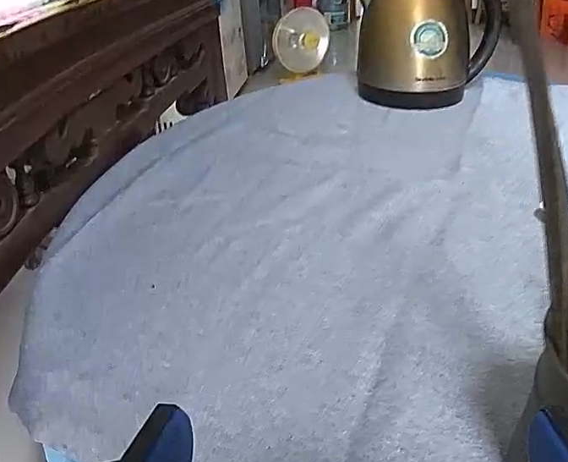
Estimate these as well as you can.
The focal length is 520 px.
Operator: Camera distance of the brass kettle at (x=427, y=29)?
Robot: 0.621 m
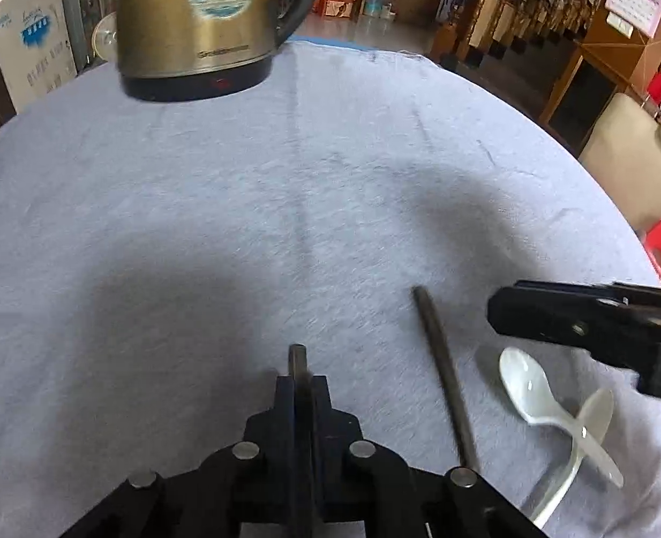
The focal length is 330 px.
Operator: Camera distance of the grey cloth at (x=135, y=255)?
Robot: 0.146 m
